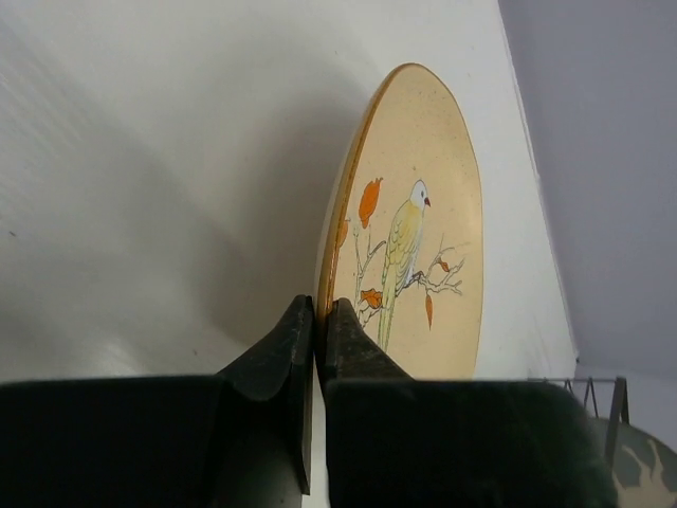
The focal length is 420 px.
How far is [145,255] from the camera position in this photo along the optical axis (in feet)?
0.501

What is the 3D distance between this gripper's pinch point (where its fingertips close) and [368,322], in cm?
4.7

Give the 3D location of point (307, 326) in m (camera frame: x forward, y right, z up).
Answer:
(0.115, -0.009, -0.018)

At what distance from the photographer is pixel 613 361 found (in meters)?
0.868

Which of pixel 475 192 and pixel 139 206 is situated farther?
pixel 475 192

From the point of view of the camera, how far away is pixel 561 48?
449 mm

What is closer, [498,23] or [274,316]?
[274,316]

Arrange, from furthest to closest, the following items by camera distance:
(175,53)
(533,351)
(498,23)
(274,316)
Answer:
(533,351)
(498,23)
(274,316)
(175,53)

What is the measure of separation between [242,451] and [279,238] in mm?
155

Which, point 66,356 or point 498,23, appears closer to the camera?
point 66,356

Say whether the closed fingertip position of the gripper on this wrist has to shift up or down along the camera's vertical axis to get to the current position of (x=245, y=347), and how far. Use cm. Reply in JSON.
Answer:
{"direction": "down", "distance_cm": 2.4}

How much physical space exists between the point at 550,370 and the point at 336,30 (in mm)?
653

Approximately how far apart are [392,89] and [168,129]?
92 millimetres

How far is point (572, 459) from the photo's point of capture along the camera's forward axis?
3.0cm

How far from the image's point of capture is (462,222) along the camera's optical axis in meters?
0.269

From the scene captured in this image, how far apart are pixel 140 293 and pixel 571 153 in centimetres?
56.4

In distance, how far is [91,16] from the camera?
0.441ft

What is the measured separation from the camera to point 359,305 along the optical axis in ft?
0.595

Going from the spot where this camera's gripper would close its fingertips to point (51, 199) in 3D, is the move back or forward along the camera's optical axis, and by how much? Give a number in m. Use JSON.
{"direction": "back", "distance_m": 0.021}

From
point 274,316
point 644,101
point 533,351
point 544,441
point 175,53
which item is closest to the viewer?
point 544,441

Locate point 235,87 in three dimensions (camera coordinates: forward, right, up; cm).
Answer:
(17.8, -4.6, 7.5)

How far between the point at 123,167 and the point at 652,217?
0.650 meters

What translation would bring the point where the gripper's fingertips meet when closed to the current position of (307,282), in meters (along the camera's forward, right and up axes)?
(0.071, -0.012, 0.005)

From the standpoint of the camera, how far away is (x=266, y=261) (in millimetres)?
198

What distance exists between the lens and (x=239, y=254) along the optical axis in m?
0.186

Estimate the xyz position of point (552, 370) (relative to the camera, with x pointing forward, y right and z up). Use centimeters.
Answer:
(68.9, 35.4, -18.6)

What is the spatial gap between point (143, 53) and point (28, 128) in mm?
49
